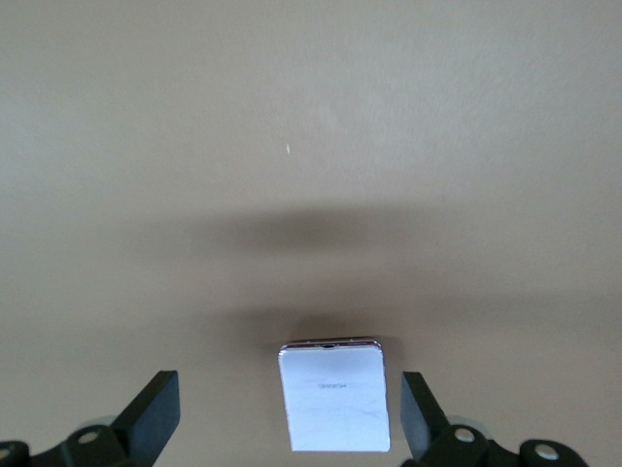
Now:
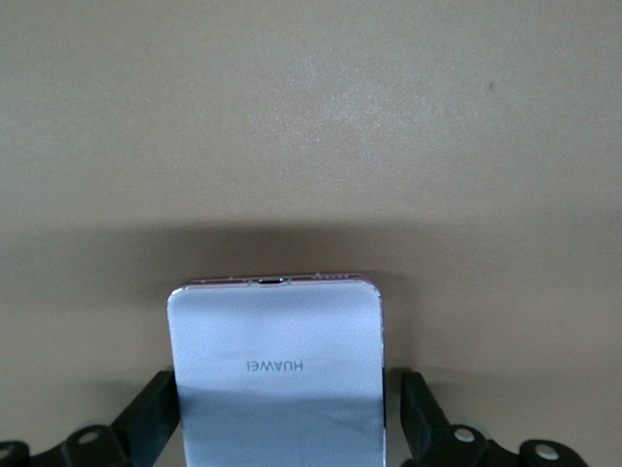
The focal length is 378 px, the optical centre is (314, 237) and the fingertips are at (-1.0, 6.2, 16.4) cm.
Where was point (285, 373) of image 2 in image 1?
[337, 389]
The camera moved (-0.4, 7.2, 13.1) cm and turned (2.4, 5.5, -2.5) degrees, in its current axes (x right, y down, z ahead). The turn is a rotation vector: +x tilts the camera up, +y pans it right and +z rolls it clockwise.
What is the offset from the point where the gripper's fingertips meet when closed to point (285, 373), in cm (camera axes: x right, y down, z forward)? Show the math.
Match in image 1: (337, 389)
Lens distortion: small
Without the rotation = (337, 389) rotated by (-2.4, -5.5, 2.5) degrees = (294, 408)
Disparity in y = 408 - 373 = 35 px
Pixels from centre = 408 - 237 = 171 px
Depth = (focal length * move down - pixels from centre * move ahead) / disparity = (378 * 7.2 - 171 * 13.1) / 35 = (2721.6 - 2240.1) / 35 = 481.5 / 35 = 13.8 cm
Right of the camera = (x - centre x) * depth / focal length = (285 - 314) * 13.8 / 378 = -1.1 cm
Down from the camera = (y - centre y) * depth / focal length = (373 - 237) * 13.8 / 378 = 5.0 cm
Offset = (right, down, depth) - fingertips = (-1.1, 5.0, 13.8) - (-1.0, 6.2, 16.4) = (-0.1, -1.2, -2.6) cm
Between the fingers? maybe
